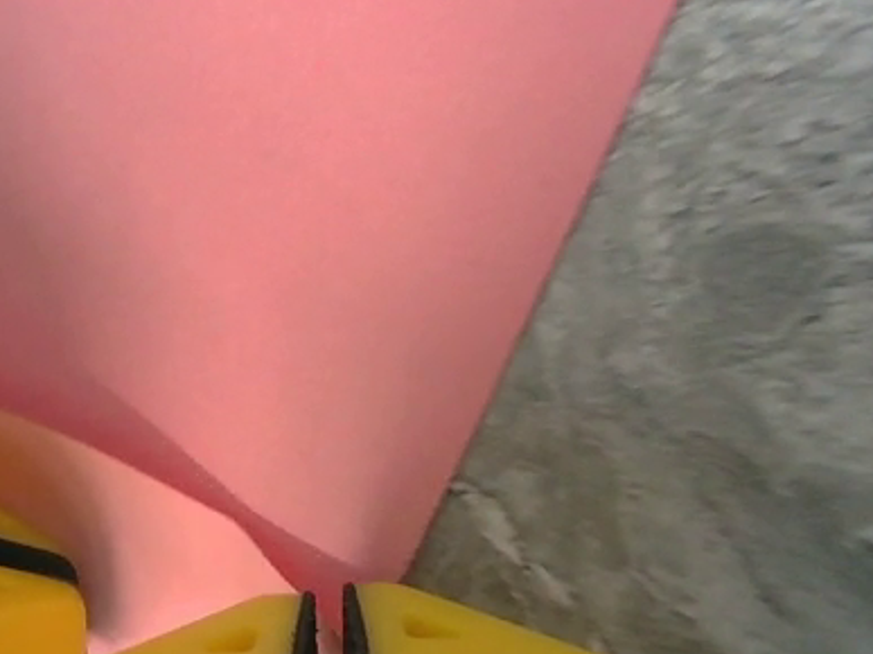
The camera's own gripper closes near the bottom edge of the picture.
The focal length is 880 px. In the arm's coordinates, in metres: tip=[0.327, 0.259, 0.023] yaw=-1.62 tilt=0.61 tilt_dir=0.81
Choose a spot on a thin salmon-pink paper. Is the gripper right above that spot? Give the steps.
Thin salmon-pink paper: pixel (274, 41)
Where the gripper would land: (360, 603)
Gap right in the image ~ -0.008 m
Gap up in the image ~ 0.064 m
Image right, in the arm's axes = (cos(yaw), sin(yaw)) = (cos(-1.62), sin(-1.62)) = (-0.049, -0.999)
Image up, in the arm's axes = (-sin(yaw), cos(yaw)) = (0.999, -0.049)
Move = gap right * image right + gap up * image up = -0.008 * (-0.049, -0.999) + 0.064 * (0.999, -0.049) = (0.064, 0.005) m
Goal = tip + move = (0.327, 0.259) + (0.064, 0.005) = (0.391, 0.264) m
Distance to move = sqrt(0.064**2 + 0.005**2) = 0.064 m
Lined up (within 0.02 m)? 0.064 >= 0.02, so no
